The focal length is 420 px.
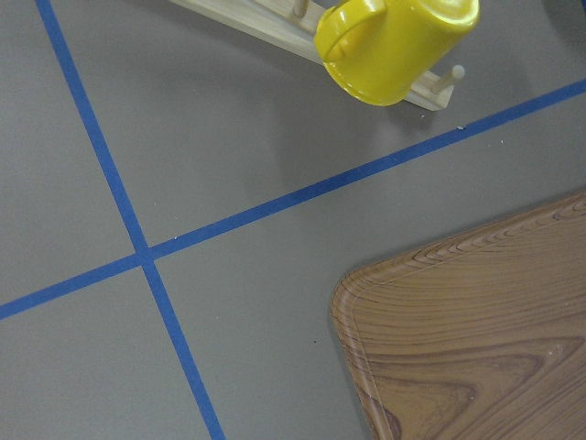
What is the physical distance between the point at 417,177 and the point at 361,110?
0.07m

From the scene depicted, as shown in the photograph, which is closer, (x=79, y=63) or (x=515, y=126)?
(x=79, y=63)

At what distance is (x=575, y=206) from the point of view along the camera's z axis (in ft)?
1.08

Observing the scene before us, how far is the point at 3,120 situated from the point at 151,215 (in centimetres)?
13.0

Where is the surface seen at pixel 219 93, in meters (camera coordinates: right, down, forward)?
(-0.056, -0.097, 0.324)

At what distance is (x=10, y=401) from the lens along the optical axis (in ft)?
1.04

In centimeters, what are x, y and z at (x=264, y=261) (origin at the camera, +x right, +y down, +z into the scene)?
(-2.2, 3.1, 32.8)

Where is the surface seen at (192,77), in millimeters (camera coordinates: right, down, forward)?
(-76, -109, 322)

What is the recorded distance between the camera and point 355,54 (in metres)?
0.25

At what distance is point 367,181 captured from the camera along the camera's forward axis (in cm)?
33.2

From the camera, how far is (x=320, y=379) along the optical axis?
0.33 m

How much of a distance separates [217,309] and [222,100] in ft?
0.52

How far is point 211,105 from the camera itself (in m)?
0.32

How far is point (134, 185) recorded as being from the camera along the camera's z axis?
1.054 ft

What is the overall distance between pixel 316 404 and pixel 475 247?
0.568 ft

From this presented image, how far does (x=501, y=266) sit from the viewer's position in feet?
1.07

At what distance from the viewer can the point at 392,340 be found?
32.3 centimetres

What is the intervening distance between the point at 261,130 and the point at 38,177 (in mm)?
170

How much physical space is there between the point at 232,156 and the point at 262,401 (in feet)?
0.63
